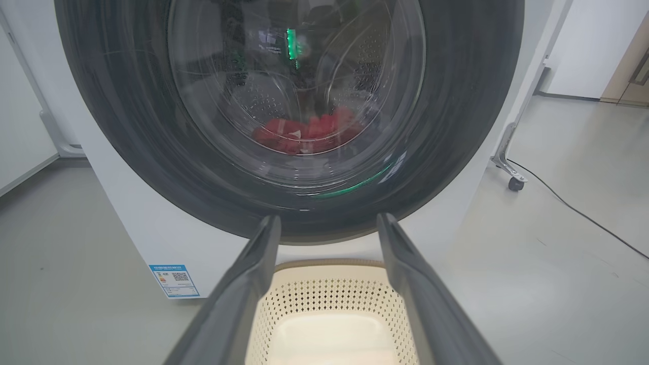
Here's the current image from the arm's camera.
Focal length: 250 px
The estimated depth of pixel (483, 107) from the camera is 0.29 m.
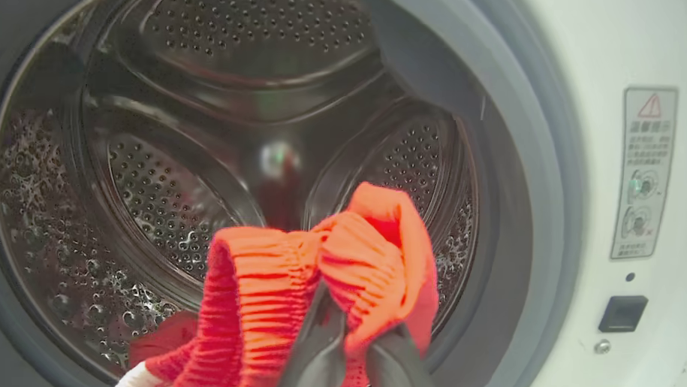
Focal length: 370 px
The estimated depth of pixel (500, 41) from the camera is 0.14 m.
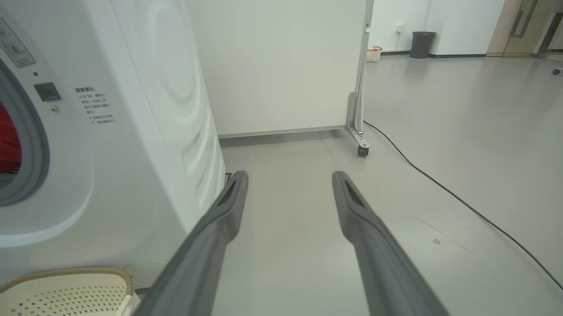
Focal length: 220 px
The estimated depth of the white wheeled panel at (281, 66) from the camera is 0.80 m.
